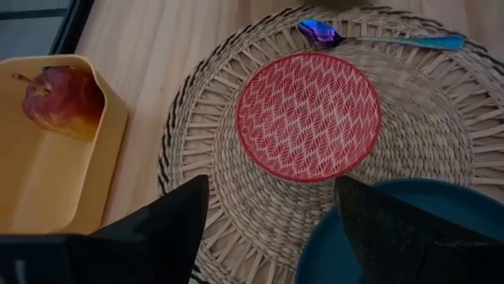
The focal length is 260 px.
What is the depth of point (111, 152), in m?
0.287
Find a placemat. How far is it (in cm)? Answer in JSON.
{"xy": [439, 87], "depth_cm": 26.2}
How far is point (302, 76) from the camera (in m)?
0.230
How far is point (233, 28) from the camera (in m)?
0.342
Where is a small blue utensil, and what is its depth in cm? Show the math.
Location: (319, 31)
Opposite edges: (299, 31), (458, 49)
Span in the image = √((458 - 299)² + (49 - 31)²) = 160 px
True span ≈ 17.0 cm
Distance = focal length · true span / span in the image = 260 · 17.0 / 160 = 27.6 cm
